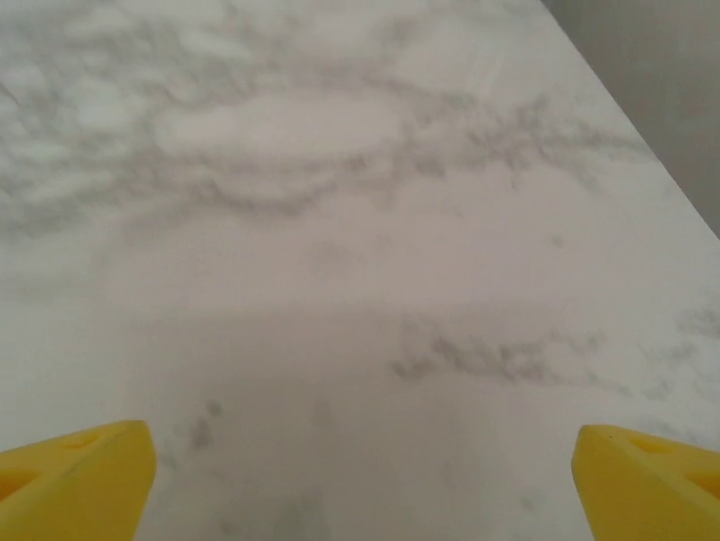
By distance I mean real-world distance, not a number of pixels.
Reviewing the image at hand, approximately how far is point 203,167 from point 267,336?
0.085 m

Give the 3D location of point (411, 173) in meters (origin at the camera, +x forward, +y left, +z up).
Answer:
(0.219, -0.025, 0.048)

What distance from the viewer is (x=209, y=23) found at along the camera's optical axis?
0.830ft

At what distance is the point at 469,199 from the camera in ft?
0.712

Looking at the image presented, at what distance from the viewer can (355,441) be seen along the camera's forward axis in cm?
14.8

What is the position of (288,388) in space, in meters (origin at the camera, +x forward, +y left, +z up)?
(0.153, 0.025, -0.041)

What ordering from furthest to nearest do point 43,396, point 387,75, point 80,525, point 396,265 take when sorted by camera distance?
point 387,75
point 396,265
point 43,396
point 80,525

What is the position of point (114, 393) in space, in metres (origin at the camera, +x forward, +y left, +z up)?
(0.142, 0.079, -0.039)

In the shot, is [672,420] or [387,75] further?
[387,75]

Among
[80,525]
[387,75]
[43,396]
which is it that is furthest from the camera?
[387,75]

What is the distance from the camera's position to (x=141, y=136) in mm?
199

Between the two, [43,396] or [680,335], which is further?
[680,335]

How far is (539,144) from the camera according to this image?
251 mm

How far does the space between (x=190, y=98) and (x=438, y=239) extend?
13.9cm

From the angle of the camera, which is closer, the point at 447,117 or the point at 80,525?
the point at 80,525

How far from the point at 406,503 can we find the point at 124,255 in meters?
0.134

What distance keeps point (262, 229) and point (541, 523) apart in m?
0.148

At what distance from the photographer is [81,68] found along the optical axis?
214 mm

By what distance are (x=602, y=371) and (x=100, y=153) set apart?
0.755ft

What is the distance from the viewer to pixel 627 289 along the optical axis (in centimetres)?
20.6

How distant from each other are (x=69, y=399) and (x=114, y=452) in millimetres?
75

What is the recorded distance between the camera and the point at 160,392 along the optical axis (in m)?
0.145

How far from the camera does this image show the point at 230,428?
14.3 cm
